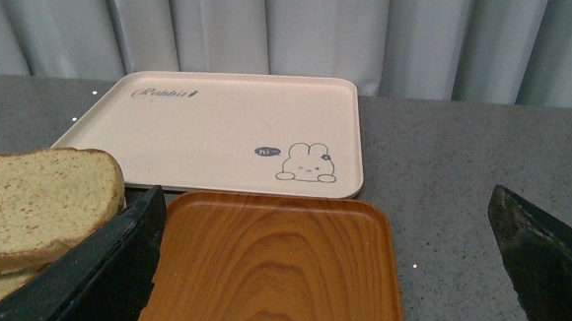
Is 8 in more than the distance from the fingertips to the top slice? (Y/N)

N

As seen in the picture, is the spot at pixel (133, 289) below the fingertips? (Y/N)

Y.

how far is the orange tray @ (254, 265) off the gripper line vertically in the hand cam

I'd say 9.0 in down.

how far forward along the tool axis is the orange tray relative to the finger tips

6.2 in or so.

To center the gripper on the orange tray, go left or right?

From what I can see, left.

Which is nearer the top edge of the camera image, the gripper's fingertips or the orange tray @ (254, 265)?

The gripper's fingertips are nearer the top of the camera image than the orange tray @ (254, 265).

